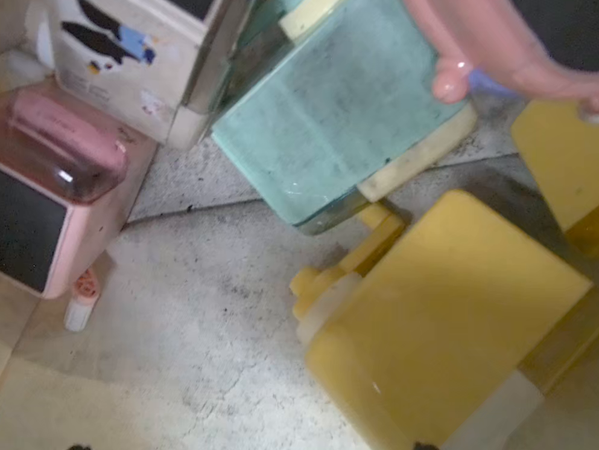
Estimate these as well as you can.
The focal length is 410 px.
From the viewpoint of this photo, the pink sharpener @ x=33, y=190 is 14.1cm away.
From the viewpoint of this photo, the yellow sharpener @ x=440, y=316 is 13.8cm away.
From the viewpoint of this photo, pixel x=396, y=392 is 13.5cm away.
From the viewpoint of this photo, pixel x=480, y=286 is 13.8cm away.
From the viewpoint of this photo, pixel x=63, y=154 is 15.4cm away.
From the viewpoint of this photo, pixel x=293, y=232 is 20.2cm away.
